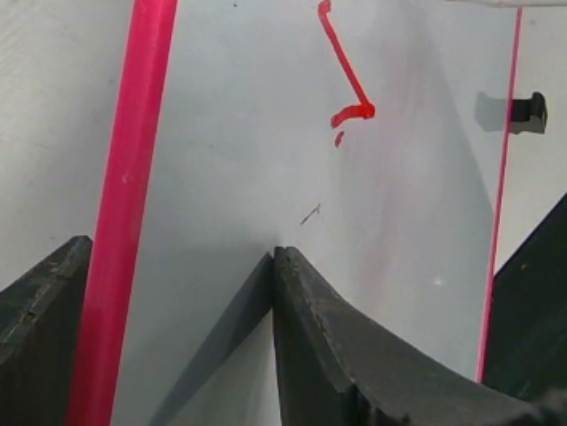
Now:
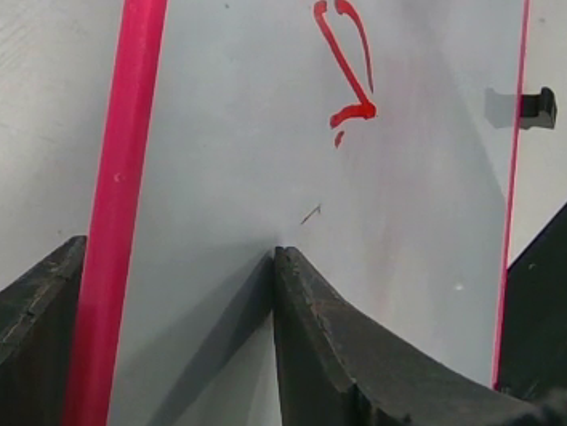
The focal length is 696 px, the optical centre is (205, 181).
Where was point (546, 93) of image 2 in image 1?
[538, 98]
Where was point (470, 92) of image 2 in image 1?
[462, 95]
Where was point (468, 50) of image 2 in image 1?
[460, 54]
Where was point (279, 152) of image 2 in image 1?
[274, 162]
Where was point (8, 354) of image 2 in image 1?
on the gripper
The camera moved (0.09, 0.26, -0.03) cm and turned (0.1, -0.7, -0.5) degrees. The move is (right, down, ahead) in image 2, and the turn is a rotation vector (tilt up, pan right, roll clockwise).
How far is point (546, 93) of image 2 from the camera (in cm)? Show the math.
Match in image 1: (538, 98)
Lens distortion: small
With the camera's turn undone = (538, 98) rotated by (-0.1, 0.7, 0.5) degrees = (549, 102)
Disparity in y = 102 - 93 = 9 px, too small to triangulate
Estimated depth ≈ 36.6 cm
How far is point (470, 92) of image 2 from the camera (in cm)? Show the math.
Match in image 1: (462, 95)
Lens distortion: small
With the camera's turn undone = (462, 95) rotated by (-0.1, 0.7, 0.5) degrees = (472, 98)
Disparity in y = 98 - 92 = 6 px, too small to triangulate
Estimated depth ≈ 27.7 cm
